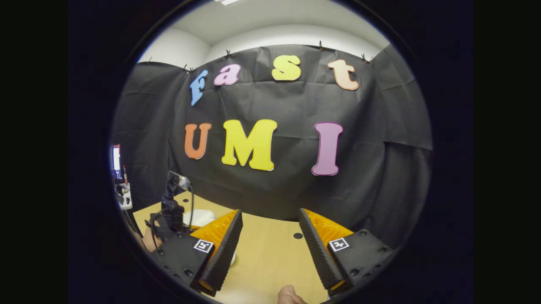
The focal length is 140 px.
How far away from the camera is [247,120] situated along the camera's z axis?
30.38 inches

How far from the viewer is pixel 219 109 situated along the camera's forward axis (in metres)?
0.846

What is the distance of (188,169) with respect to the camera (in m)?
1.013

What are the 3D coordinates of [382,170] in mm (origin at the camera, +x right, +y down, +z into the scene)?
(707, 42, 647)

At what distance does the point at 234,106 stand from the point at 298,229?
953 mm

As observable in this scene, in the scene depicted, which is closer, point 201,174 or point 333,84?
point 333,84

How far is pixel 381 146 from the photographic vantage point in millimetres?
626

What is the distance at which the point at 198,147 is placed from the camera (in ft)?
3.073

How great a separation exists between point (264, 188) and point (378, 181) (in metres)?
0.720

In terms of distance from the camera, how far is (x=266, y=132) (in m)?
0.746

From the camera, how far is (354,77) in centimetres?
57.9

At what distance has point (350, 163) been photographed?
0.678 m

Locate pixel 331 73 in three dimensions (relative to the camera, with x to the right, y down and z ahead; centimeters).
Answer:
(38.6, -63.5, 61.0)

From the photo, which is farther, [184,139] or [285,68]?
[184,139]

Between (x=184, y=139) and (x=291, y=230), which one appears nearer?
(x=291, y=230)

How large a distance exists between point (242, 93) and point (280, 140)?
0.442 meters

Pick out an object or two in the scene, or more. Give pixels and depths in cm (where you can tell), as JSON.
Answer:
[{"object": "table", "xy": [270, 253], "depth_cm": 52.1}, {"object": "screen", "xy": [118, 177]}, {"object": "white suitcase", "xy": [203, 217], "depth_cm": 74.1}]

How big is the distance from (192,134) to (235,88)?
50.8 cm
